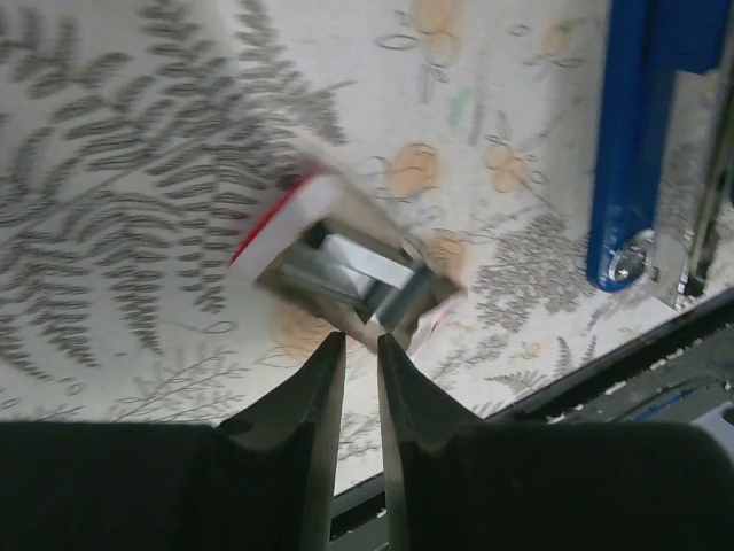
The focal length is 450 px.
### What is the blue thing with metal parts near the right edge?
It looks like a blue stapler.

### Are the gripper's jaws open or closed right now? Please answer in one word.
Open

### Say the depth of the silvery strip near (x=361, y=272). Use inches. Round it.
roughly 6 in

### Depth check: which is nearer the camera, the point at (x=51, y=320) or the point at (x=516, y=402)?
the point at (x=51, y=320)

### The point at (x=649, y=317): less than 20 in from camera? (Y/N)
Y

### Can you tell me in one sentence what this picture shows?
A dark gripper is over a small open box holding silvery strips, on a pale surface printed with ferns and orange shapes, with a blue and metal tool nearby.

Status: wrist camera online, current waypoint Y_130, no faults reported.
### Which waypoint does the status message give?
Waypoint Y_130

